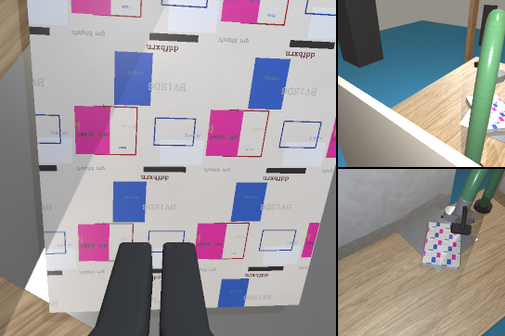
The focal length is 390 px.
How far would I have to move to get from the book located at [193, 100] to the surface at [235, 57] in a straight line in centimetres?
2.8 cm
How far does the surface at [235, 57] lie from the point of view of this shot in centimetres?
18.0 cm
I'm trying to tell which is farther from the camera, the surface at [32, 100] or the surface at [322, 233].
The surface at [322, 233]
